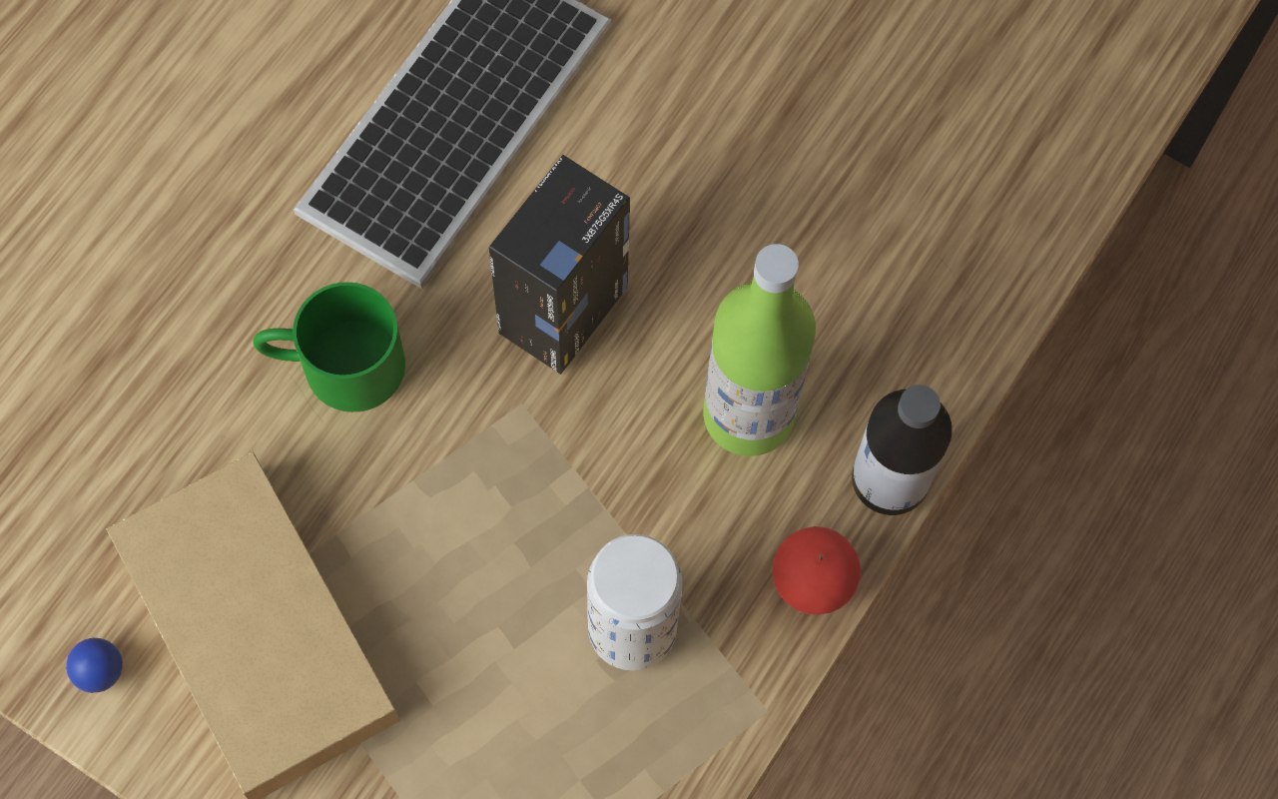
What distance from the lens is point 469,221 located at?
1838 millimetres

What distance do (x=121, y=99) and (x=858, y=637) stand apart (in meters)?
1.052

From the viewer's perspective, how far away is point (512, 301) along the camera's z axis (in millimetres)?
1713

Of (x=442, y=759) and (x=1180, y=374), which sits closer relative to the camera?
(x=442, y=759)

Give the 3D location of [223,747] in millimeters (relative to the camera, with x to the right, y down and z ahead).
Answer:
(-316, 264, 1636)

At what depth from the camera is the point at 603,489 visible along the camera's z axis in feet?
5.771

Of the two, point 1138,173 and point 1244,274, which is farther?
point 1244,274

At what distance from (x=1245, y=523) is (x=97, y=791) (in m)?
1.342

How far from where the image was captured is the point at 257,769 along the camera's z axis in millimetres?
1631

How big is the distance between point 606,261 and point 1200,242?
3.844ft

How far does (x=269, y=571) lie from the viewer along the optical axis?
1.685 meters

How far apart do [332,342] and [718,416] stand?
0.333 meters

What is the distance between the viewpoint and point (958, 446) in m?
1.777

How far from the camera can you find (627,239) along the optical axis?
1.726m

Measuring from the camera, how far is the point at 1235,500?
2.518 metres

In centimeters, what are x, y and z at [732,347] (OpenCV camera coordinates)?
(6.9, -3.9, 159.2)

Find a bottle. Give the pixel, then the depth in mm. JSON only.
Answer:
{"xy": [902, 450], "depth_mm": 1632}

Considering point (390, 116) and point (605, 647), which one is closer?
point (605, 647)
